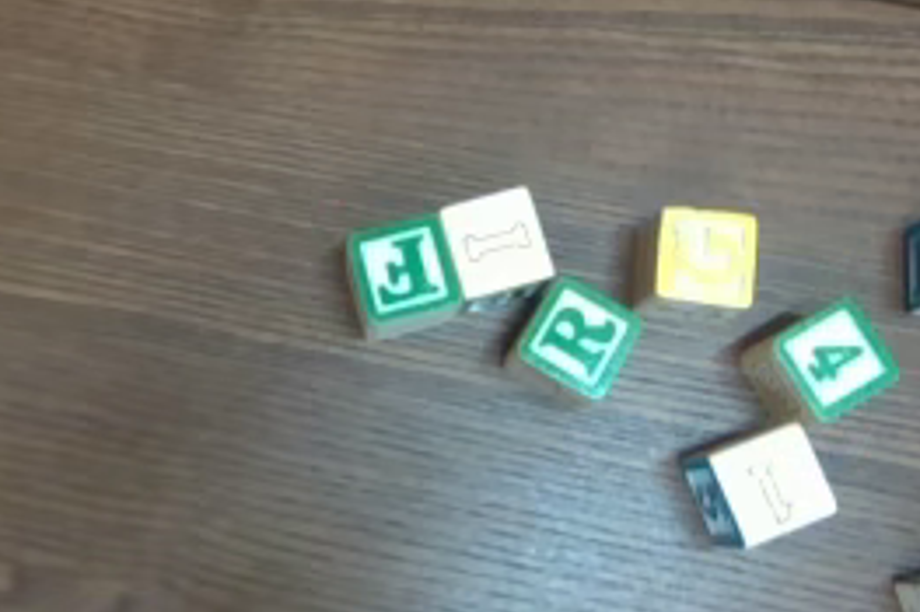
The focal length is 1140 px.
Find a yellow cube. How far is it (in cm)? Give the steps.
Location: (697, 243)
Edges: (641, 257), (753, 257)
Span in pixels = 753 − 641 = 112 px
Actual span ≈ 3.5 cm
Distance = focal length × actual span ÷ span in pixels = 1140 × 3.5 ÷ 112 = 35.6 cm
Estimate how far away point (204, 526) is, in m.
0.37
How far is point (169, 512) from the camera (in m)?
0.37
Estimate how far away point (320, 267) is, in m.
0.39
